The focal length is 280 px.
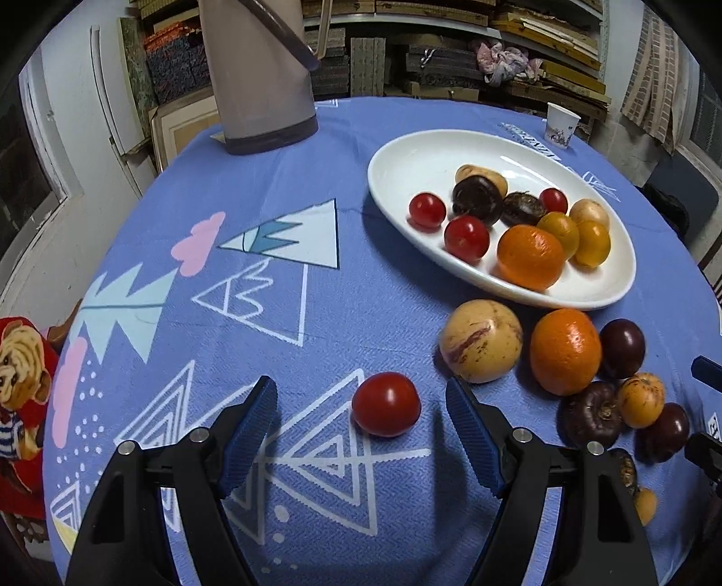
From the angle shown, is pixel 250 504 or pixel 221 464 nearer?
pixel 221 464

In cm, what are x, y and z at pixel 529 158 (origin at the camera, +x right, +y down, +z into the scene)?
(20.2, -18.0, 25.5)

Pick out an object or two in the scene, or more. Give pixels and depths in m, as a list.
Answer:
- blue patterned tablecloth [253,289]: 0.184 m

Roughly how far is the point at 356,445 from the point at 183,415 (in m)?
0.102

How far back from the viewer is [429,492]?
107 millimetres

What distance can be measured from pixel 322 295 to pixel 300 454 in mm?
99

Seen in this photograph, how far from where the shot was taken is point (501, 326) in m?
0.121

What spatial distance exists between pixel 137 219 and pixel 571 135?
734 millimetres

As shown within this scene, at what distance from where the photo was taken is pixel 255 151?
0.341 m

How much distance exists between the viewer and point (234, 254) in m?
0.207

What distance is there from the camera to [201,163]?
0.340m

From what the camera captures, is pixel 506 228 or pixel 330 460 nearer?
pixel 330 460

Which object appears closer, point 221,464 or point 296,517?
point 221,464

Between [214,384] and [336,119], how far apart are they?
1.500 ft

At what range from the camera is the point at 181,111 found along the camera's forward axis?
33.70 inches

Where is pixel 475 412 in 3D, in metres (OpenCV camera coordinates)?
(0.040, 0.037, 0.087)

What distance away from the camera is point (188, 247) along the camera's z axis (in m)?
0.218

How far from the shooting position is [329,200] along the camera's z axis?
245 mm
